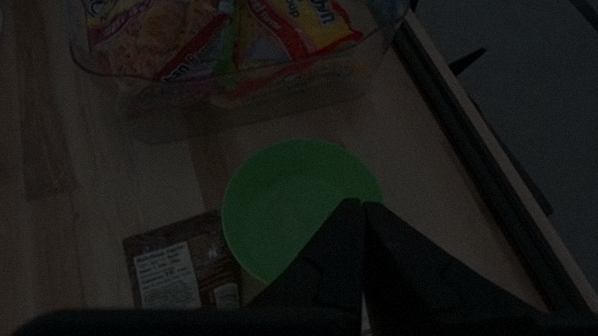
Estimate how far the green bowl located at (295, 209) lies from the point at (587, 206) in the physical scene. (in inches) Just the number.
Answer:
53.7
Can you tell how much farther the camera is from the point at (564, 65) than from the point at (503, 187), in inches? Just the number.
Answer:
50.7
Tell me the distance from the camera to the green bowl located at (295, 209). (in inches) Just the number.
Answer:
14.7
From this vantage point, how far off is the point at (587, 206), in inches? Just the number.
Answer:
54.3
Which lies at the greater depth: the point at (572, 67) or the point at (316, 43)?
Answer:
point at (572, 67)
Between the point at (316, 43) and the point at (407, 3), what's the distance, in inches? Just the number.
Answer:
3.3
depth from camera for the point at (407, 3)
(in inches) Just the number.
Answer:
14.2
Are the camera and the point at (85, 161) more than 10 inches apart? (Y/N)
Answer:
Y.
